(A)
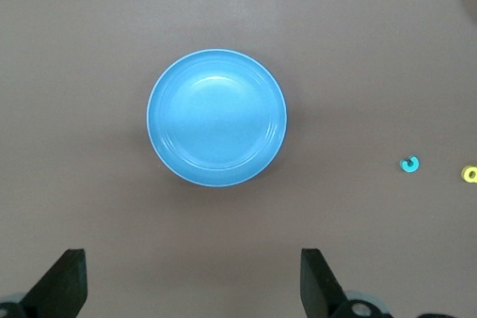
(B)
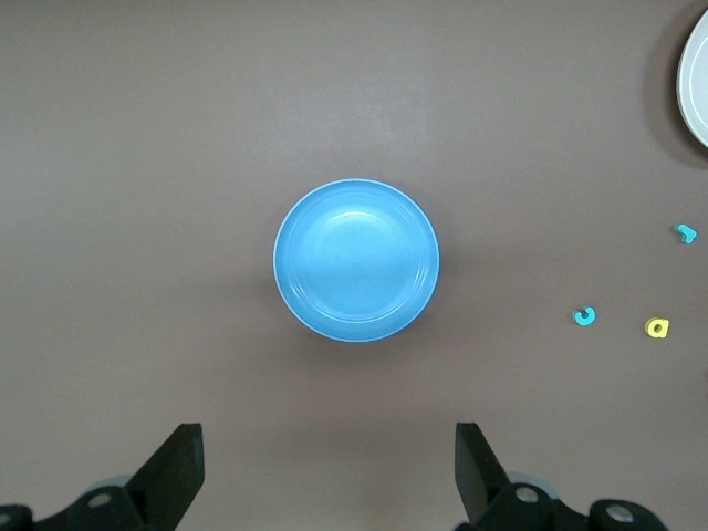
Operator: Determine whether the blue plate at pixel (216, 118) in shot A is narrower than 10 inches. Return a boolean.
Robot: true
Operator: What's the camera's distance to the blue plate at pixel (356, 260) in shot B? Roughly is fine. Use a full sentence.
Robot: The blue plate at pixel (356, 260) in shot B has a depth from the camera of 21 inches.
